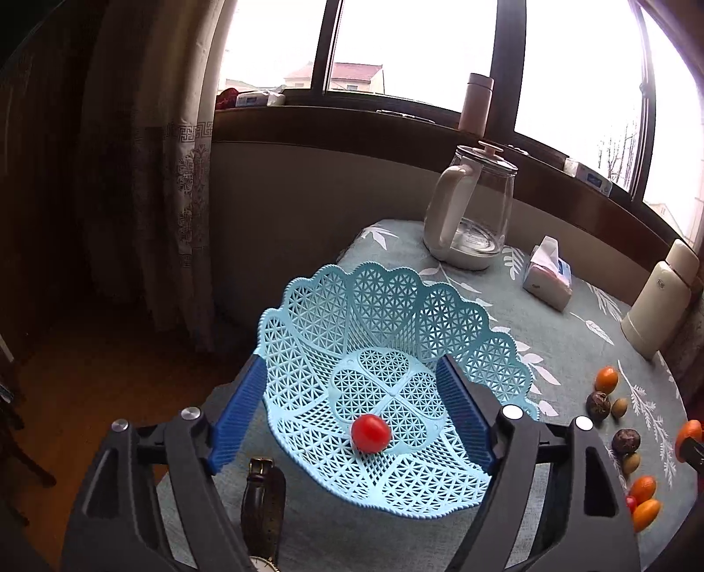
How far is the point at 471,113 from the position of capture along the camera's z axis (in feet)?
1.59

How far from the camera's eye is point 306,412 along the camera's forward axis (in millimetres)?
166

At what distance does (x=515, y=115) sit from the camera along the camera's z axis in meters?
0.53

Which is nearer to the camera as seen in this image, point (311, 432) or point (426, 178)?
point (311, 432)

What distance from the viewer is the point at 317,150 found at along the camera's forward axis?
2.086 ft

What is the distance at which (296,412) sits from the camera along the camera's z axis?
0.16 meters

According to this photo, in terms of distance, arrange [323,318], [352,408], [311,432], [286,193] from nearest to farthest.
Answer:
[311,432], [352,408], [323,318], [286,193]

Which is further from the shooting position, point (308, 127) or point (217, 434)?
point (308, 127)

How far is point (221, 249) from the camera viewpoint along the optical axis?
901mm

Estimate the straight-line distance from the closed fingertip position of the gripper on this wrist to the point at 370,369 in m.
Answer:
0.10

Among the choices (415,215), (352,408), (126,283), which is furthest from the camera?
(126,283)

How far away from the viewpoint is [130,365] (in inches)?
33.55

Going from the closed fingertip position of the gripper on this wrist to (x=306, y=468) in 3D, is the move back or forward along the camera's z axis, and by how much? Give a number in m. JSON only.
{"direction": "back", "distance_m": 0.025}

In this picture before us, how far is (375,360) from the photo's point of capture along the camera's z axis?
230 mm

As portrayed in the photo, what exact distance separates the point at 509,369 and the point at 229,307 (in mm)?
1059

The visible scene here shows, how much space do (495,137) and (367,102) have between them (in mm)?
372

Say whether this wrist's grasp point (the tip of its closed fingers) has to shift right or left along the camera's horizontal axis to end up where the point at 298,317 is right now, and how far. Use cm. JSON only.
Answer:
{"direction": "left", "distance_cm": 3.8}

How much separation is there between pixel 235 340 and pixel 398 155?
0.95m

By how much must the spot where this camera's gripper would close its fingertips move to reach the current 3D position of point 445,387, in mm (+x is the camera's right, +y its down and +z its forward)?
(38, 4, -33)

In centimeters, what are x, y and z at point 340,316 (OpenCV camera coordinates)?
(-0.8, 2.4, 23.6)

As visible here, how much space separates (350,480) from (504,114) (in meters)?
0.84

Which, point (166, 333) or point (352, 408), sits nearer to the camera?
point (352, 408)

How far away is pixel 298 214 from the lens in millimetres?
744

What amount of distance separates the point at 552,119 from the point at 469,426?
0.88 meters

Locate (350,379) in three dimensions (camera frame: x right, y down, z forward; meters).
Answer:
(0.001, 0.073, 0.208)

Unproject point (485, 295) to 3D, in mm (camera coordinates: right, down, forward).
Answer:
(198, 10, 358)

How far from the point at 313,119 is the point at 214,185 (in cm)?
41.9
